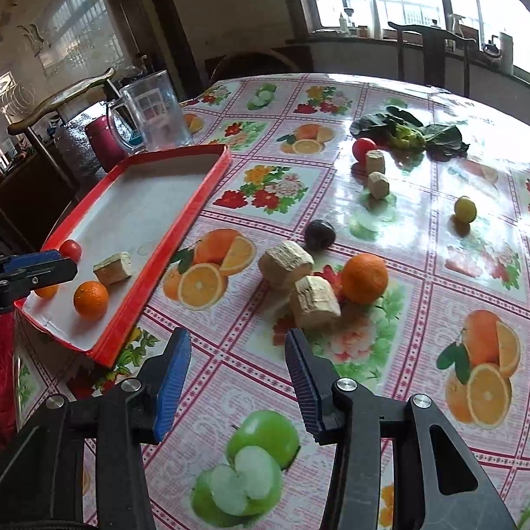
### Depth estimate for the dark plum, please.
~20.6cm

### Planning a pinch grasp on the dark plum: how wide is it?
~2.5cm

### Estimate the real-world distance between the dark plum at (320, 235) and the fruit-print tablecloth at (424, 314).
~10.4cm

